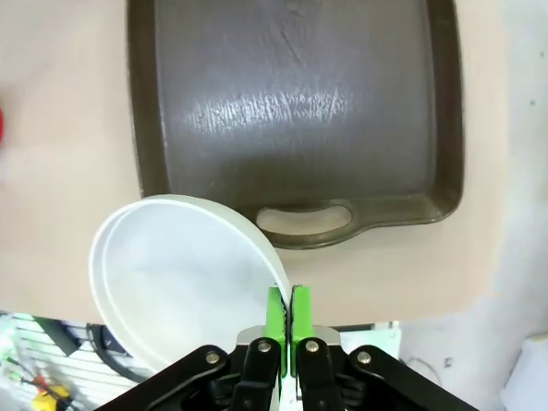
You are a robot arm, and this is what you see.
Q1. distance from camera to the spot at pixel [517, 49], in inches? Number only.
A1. 38

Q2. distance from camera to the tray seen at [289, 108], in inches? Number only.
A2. 11

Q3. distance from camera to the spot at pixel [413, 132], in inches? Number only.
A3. 11

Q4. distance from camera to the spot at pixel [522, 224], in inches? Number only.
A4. 46

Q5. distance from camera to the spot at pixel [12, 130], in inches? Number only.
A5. 12

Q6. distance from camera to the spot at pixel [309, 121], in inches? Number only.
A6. 11

